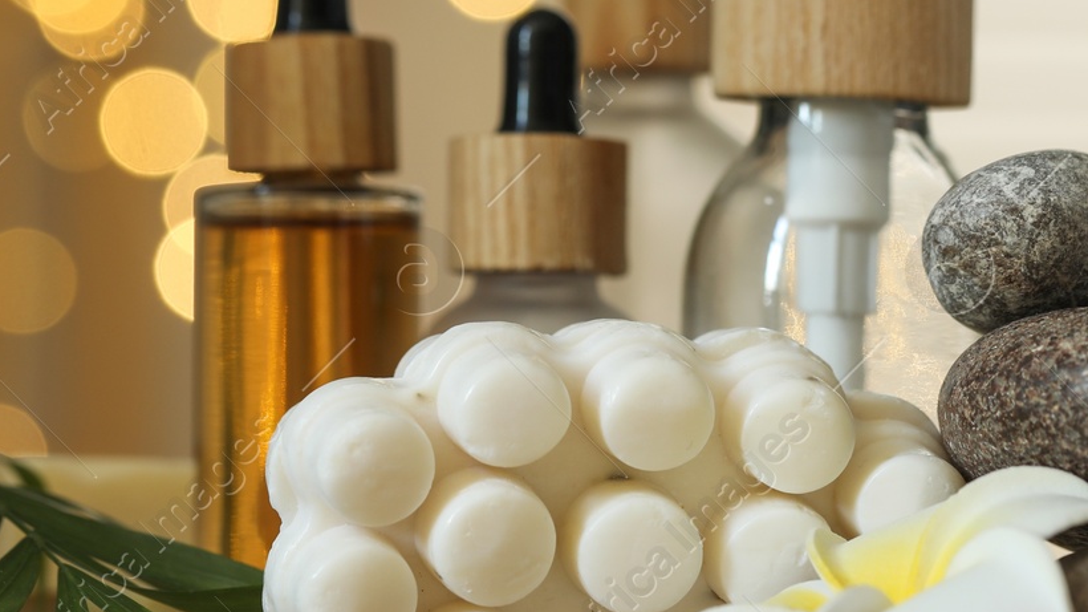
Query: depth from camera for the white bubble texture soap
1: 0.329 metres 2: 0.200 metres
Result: 1: 0.329 metres
